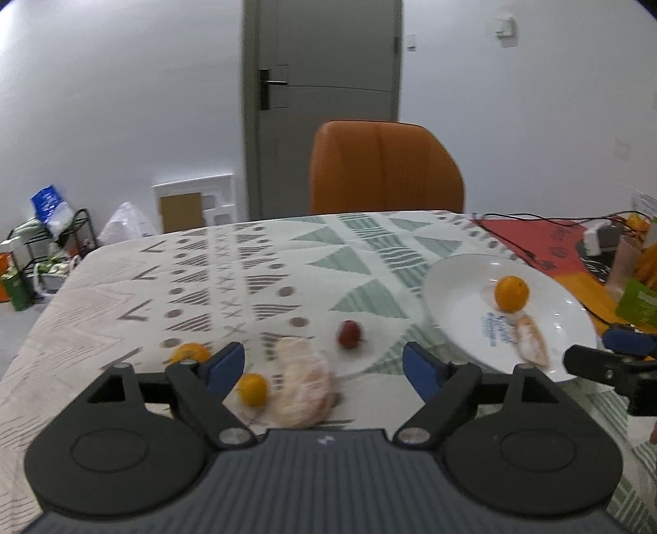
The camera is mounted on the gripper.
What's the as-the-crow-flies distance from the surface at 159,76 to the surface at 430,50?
54.5 inches

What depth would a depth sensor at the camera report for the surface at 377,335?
11.1 inches

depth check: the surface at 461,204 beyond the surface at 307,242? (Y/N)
Y

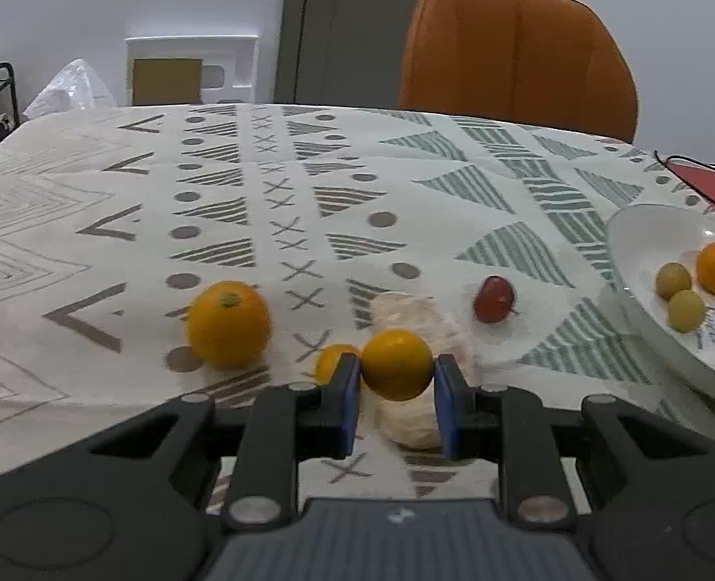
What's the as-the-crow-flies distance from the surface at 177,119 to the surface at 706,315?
18.0 inches

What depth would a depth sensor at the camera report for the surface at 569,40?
28.5 inches

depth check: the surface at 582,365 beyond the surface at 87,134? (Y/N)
N

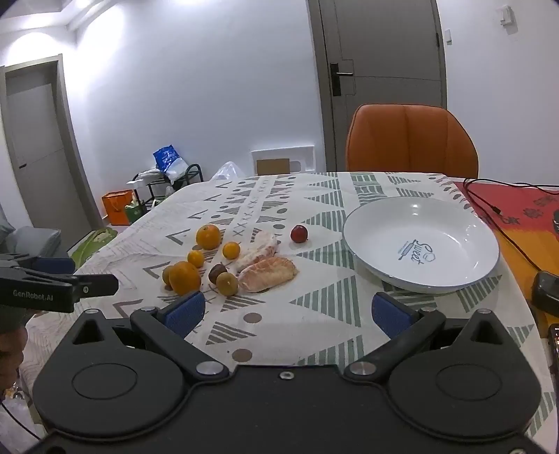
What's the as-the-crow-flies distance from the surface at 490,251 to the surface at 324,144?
63.7 inches

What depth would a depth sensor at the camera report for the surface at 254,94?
64.5 inches

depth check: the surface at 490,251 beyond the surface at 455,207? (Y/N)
N

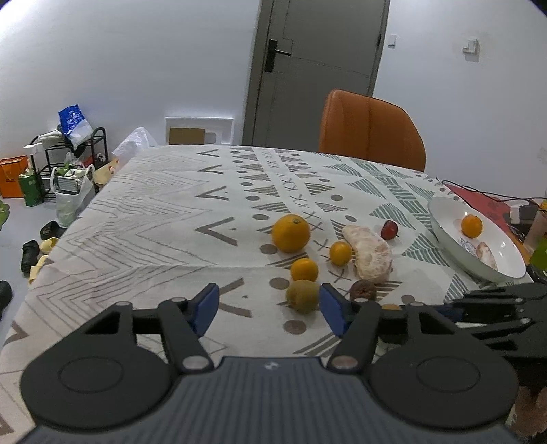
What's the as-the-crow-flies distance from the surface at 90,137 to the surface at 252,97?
43.3 inches

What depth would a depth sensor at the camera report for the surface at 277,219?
11.6 inches

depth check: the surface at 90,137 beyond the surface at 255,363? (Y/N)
Y

